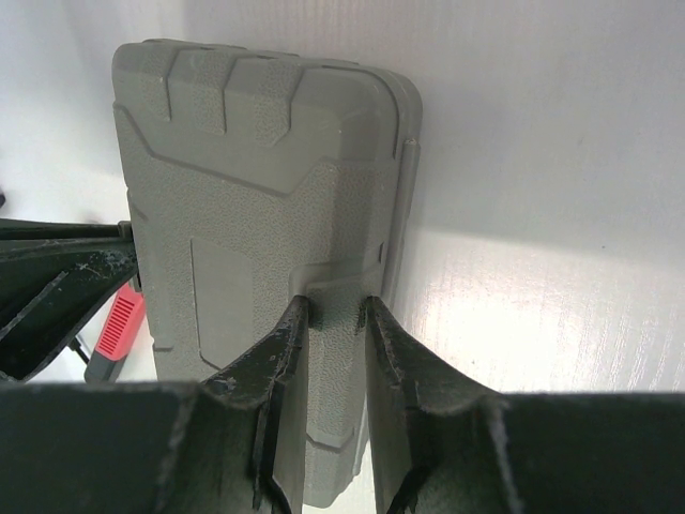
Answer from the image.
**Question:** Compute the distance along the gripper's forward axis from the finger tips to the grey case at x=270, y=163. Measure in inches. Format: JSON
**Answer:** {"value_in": 1.1}

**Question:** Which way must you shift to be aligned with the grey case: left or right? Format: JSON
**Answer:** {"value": "left"}

